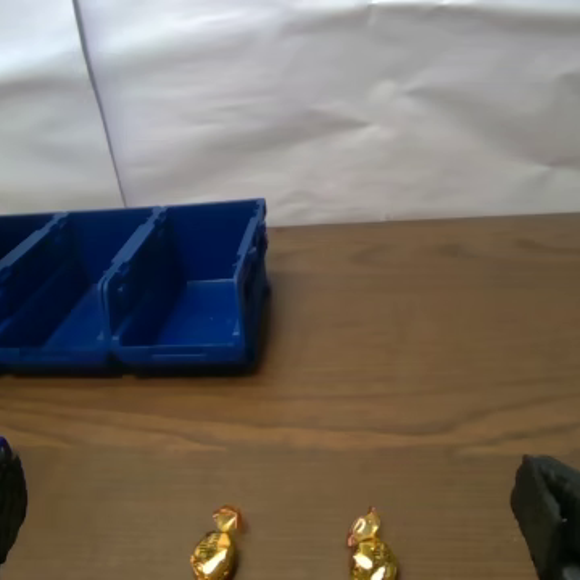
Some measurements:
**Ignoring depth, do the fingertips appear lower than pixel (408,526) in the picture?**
No.

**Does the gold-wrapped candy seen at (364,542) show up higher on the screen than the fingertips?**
No.

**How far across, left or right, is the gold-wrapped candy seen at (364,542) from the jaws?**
Roughly 42 mm right for the gold-wrapped candy seen at (364,542).

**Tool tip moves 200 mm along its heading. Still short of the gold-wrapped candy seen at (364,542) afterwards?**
no

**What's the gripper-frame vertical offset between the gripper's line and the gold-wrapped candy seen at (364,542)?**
Looks like 155 mm down.

